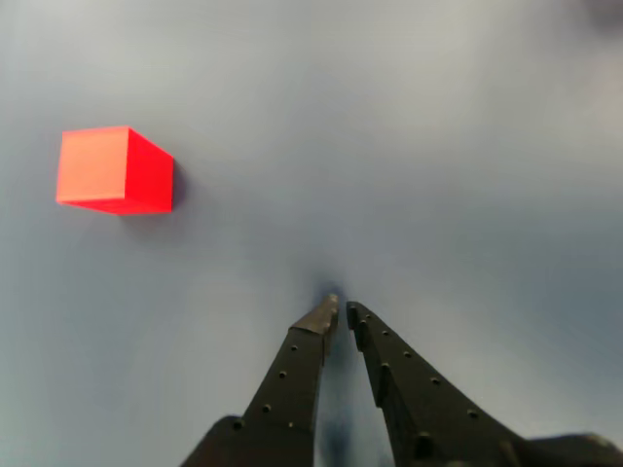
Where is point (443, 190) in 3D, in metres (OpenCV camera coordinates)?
(0.080, -0.025, 0.138)

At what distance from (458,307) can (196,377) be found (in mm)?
151

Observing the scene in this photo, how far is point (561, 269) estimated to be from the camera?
0.131 m

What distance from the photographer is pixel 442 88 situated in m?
0.143

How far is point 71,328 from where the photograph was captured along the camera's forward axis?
0.453 ft

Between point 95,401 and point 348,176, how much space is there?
0.193 meters

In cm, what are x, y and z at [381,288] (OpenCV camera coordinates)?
(4.3, 3.1, 13.5)

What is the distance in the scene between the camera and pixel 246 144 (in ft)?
0.473

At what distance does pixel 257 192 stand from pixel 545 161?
168mm

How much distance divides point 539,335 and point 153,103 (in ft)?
0.855

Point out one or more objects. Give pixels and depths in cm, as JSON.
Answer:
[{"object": "cube", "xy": [112, 170], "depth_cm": 11.3}]

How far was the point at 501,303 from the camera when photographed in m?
0.131

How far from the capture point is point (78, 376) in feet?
0.445

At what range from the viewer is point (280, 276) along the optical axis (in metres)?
0.137

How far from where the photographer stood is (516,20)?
14.5 cm
